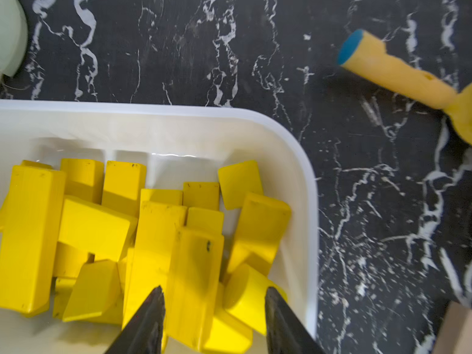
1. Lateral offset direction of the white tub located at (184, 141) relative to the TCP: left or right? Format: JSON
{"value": "left"}
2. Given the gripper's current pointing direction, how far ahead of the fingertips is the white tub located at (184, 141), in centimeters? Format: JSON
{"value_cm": 9}
